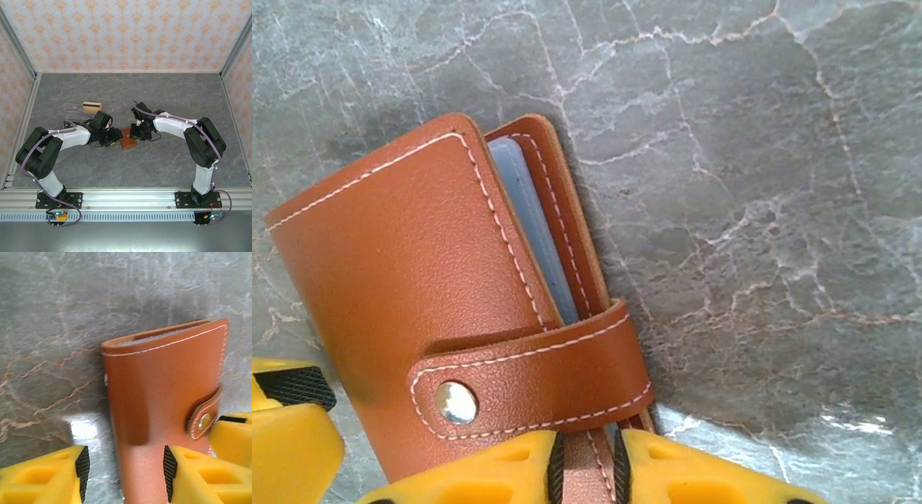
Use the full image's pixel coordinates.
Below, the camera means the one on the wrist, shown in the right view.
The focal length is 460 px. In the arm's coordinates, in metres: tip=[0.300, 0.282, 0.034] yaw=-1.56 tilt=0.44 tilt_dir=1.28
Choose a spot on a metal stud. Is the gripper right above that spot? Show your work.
Metal stud: pixel (458, 402)
Spot straight below the gripper: (590, 446)
Gap right in the image ≈ -0.026 m
Gap up in the image ≈ 0.009 m
Image right, in the arm's axes = (cos(yaw), sin(yaw)) = (cos(-1.56), sin(-1.56)) = (0.011, -1.000)
Image up, in the arm's axes = (-sin(yaw), cos(yaw)) = (1.000, 0.011)
Move = gap right · image right + gap up · image up = -0.026 · (0.011, -1.000) + 0.009 · (1.000, 0.011) = (0.009, 0.026) m
Goal = tip + move = (0.300, 0.282) + (0.009, 0.026) = (0.309, 0.308) m
Length of the move = √(0.009² + 0.026²) = 0.028 m
Lined up (within 0.02 m)? 0.028 ≥ 0.02, so no
